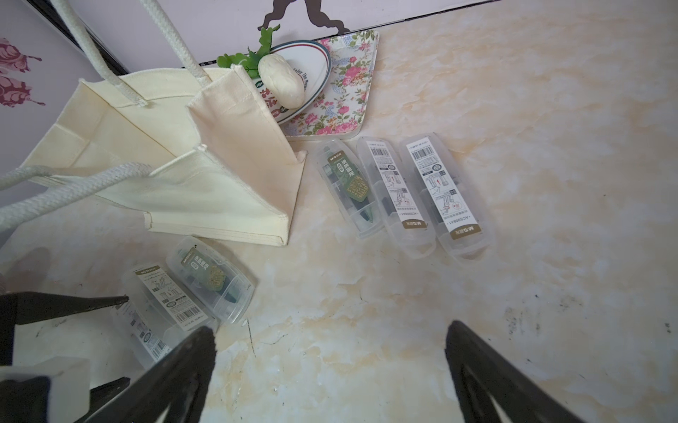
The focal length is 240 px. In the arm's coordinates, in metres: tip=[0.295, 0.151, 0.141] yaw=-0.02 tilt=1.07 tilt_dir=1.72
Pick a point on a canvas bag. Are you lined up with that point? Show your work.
Canvas bag: at (220, 122)
Going straight down, the gripper lands at: (378, 356)
Offset right in the image ~ -0.109 m
Offset up in the image ~ 0.167 m
Image right, in the arm's axes = (cos(yaw), sin(yaw)) = (cos(-0.02), sin(-0.02)) = (1.000, -0.020)
Image up, in the arm's axes = (-sin(yaw), cos(yaw)) = (0.020, 1.000)
Move = offset right * image right + offset up * image up = -0.109 * (1.000, -0.020) + 0.167 * (0.020, 1.000) = (-0.106, 0.169) m
New position = tip + move = (0.295, 0.151) + (-0.106, 0.169) = (0.189, 0.320) m
Length of the move = sqrt((-0.106)**2 + 0.169**2) = 0.199 m
Lined up (within 0.02 m)? 0.199 >= 0.02, so no
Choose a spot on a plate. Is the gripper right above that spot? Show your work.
Plate: at (307, 55)
Going straight down, the gripper lands at: (378, 356)
Offset right in the image ~ -0.071 m
Offset up in the image ~ 0.411 m
Image right, in the arm's axes = (cos(yaw), sin(yaw)) = (cos(-0.02), sin(-0.02)) = (1.000, -0.020)
Image up, in the arm's axes = (-sin(yaw), cos(yaw)) = (0.020, 1.000)
Move = offset right * image right + offset up * image up = -0.071 * (1.000, -0.020) + 0.411 * (0.020, 1.000) = (-0.063, 0.412) m
New position = tip + move = (0.295, 0.151) + (-0.063, 0.412) = (0.232, 0.563) m
Length of the move = sqrt((-0.063)**2 + 0.412**2) = 0.417 m
Lined up (within 0.02 m)? 0.417 >= 0.02, so no
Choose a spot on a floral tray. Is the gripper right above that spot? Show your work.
Floral tray: at (333, 118)
Going straight down, the gripper lands at: (378, 356)
Offset right in the image ~ -0.033 m
Offset up in the image ~ 0.274 m
Image right, in the arm's axes = (cos(yaw), sin(yaw)) = (cos(-0.02), sin(-0.02)) = (1.000, -0.020)
Image up, in the arm's axes = (-sin(yaw), cos(yaw)) = (0.020, 1.000)
Move = offset right * image right + offset up * image up = -0.033 * (1.000, -0.020) + 0.274 * (0.020, 1.000) = (-0.028, 0.275) m
New position = tip + move = (0.295, 0.151) + (-0.028, 0.275) = (0.267, 0.426) m
Length of the move = sqrt((-0.028)**2 + 0.275**2) = 0.276 m
Lined up (within 0.02 m)? 0.276 >= 0.02, so no
